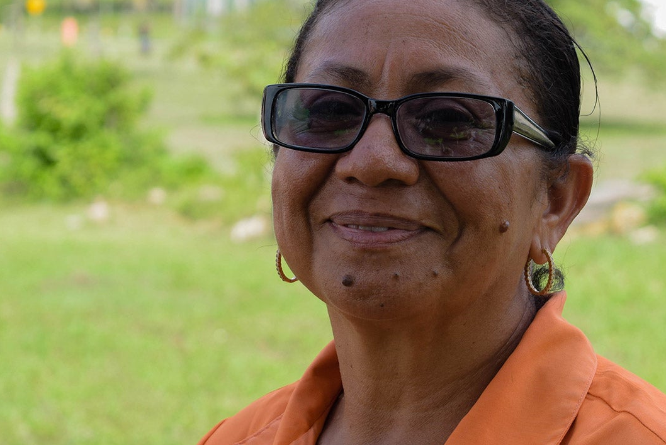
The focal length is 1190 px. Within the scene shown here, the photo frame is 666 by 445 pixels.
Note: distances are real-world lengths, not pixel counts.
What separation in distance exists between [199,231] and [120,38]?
44.9 meters

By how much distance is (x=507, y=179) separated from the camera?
1.70 meters

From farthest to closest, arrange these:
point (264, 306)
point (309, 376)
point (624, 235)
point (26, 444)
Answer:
point (624, 235) > point (264, 306) > point (26, 444) > point (309, 376)

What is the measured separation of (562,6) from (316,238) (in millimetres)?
17645

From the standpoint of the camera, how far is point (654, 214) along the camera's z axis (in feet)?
33.0

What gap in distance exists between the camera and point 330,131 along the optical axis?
68.2 inches

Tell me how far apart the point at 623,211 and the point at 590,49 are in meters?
8.81

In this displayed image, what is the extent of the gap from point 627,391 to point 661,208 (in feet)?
28.7

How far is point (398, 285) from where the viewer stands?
1.67 m

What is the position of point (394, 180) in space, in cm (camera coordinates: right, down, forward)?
(9, -6, 168)

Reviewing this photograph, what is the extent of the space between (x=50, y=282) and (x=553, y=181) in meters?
7.33

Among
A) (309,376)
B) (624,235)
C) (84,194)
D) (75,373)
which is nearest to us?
(309,376)

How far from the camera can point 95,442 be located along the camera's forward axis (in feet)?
18.3

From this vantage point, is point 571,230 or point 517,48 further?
point 571,230

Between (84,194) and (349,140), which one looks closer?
(349,140)

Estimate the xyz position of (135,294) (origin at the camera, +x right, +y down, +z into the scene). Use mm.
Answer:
(-1402, 510, 8427)

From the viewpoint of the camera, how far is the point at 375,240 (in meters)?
1.67

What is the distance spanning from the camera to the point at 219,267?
9.32m

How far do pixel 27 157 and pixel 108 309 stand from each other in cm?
494

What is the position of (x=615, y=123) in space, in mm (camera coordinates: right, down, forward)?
(5352, -1869, 22403)

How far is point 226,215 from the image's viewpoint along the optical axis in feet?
36.4

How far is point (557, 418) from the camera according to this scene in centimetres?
157

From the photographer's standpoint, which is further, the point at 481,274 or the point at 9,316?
the point at 9,316
